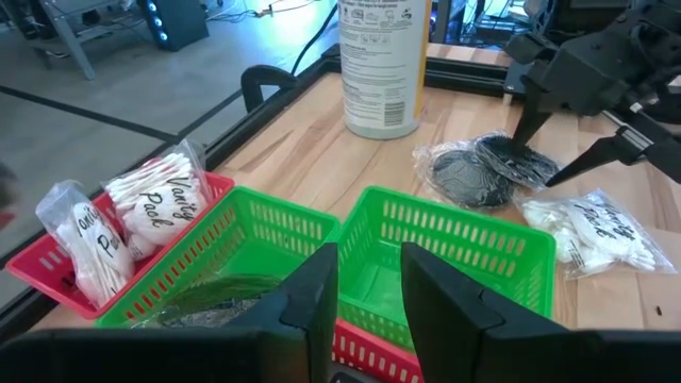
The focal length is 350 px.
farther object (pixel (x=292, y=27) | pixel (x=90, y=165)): Pixel (x=292, y=27)
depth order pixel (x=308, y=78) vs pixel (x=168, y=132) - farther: Pixel (x=168, y=132)
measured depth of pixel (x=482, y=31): 2.41 meters
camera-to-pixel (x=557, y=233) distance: 0.30 meters
